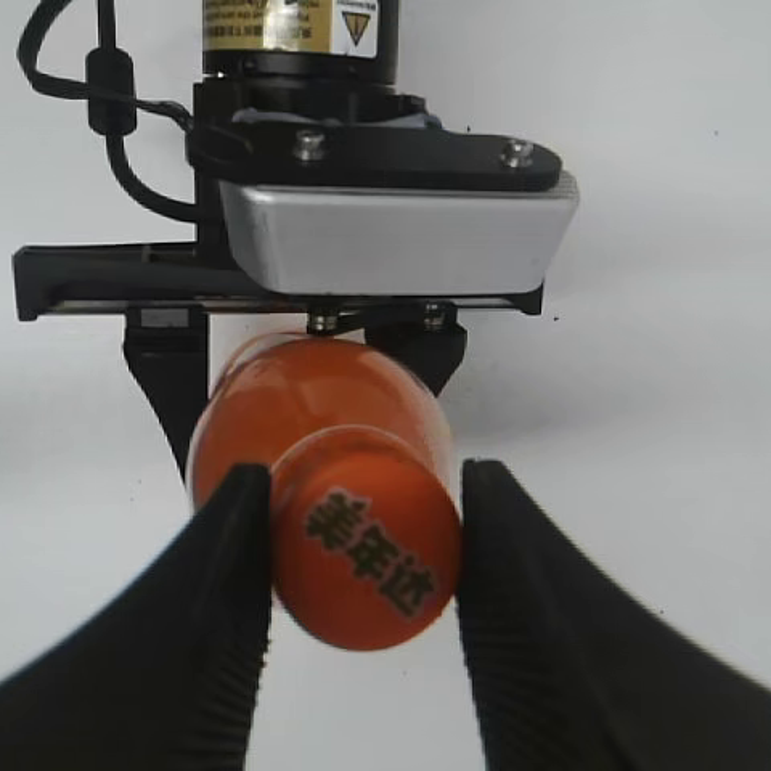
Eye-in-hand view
Operator: Tearing strips off a print of this image starting at its bottom, which of the orange cap seen at 367,529 or the label seen at 338,28 is torn away first?
Robot: the orange cap
Operator: Suppose a cable pulls the label seen at 338,28 and the orange cap seen at 367,529 toward the lens at the same speed. Does the label seen at 338,28 arrive first?
Robot: no
